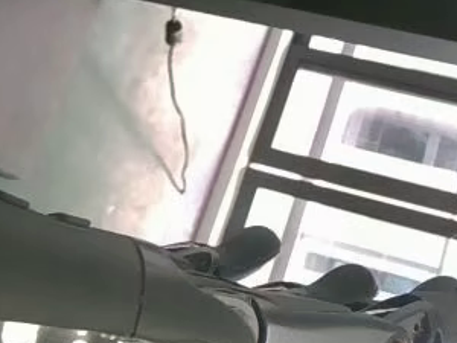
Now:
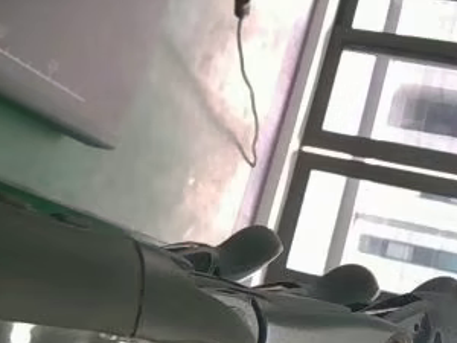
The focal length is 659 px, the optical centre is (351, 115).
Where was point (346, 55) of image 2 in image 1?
[301, 74]
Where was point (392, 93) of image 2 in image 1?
[347, 114]
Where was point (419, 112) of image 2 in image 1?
[374, 133]
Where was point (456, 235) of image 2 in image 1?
[401, 260]
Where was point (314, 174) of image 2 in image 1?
[260, 193]
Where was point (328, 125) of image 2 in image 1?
[278, 144]
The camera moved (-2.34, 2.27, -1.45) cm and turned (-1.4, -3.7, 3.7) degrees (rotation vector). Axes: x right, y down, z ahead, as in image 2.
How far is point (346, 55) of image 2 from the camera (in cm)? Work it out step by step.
In image 1: (301, 74)
Lens distortion: small
Corrected for the turn = (301, 74) rotated by (1.4, 3.7, -3.7) degrees = (341, 60)
Shift in x = 341 − 346 = -5 px, too small to triangulate
Depth by eye ≈ 331.0 cm
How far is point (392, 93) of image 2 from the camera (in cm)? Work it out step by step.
In image 1: (347, 114)
Lens distortion: small
Corrected for the turn = (347, 114) rotated by (1.4, 3.7, -3.7) degrees = (389, 97)
Shift in y = 97 − 93 = 4 px, too small to triangulate
Depth by eye ≈ 324.5 cm
